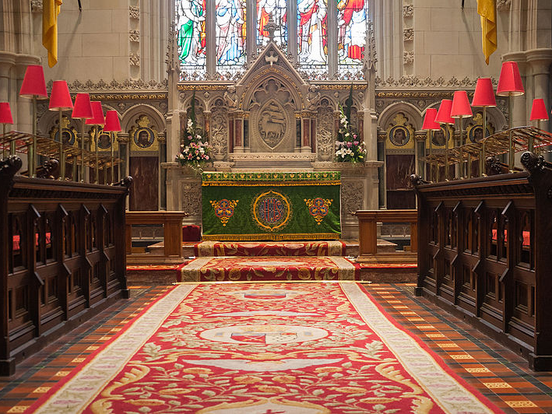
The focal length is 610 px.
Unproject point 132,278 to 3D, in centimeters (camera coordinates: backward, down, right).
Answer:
(-702, 81, -163)

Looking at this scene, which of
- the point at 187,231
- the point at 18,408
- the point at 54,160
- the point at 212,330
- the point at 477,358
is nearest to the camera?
the point at 18,408

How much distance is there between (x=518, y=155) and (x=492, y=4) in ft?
8.66

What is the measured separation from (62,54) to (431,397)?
1078 centimetres

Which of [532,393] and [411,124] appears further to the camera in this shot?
[411,124]

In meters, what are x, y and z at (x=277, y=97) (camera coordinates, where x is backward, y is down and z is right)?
(-10.48, -1.87, 0.03)

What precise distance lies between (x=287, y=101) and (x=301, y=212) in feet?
7.47

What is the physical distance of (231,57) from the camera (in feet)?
42.0

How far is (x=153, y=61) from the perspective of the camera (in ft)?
40.1

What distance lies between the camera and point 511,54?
414 inches

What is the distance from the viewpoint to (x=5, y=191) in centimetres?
328

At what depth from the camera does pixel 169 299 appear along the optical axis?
5.74 metres

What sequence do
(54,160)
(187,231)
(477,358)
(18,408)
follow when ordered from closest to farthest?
(18,408) → (477,358) → (54,160) → (187,231)

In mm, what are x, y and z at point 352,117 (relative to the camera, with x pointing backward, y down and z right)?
(-10336, -1515, 1286)

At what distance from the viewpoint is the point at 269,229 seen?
359 inches

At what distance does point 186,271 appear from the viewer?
6958 millimetres

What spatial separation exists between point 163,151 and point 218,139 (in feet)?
3.39

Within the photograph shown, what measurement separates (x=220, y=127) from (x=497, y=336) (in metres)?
7.25

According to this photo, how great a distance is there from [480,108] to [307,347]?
825cm

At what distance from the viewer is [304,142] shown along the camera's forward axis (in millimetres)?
10338

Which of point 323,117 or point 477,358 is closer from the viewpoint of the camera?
point 477,358

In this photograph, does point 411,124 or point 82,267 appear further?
point 411,124

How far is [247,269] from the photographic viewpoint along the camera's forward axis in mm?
6993
